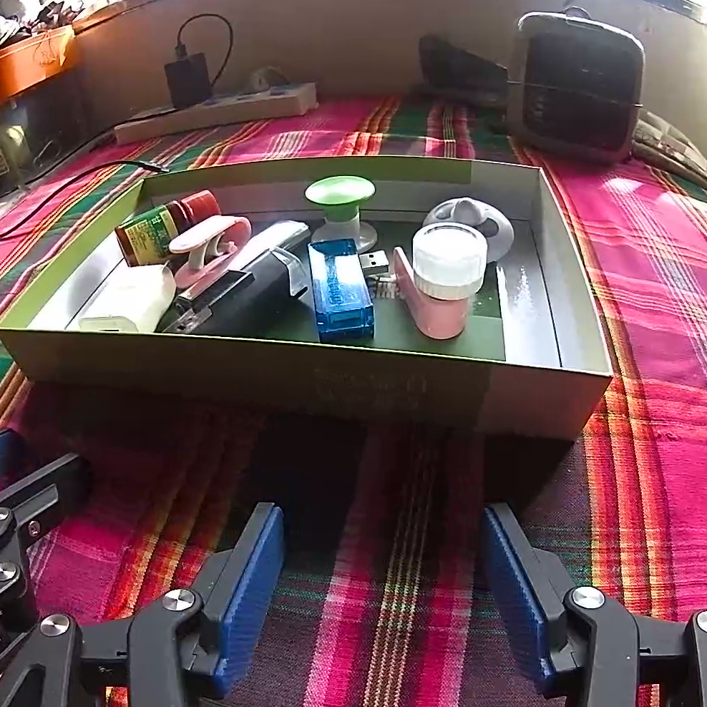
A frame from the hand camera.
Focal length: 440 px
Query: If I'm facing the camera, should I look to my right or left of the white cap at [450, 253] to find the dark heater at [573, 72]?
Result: left
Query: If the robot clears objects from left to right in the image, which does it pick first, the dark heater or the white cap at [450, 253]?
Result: the white cap
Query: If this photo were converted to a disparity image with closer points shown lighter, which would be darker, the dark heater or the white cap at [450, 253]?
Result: the dark heater
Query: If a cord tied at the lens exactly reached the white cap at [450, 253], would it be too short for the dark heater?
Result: yes
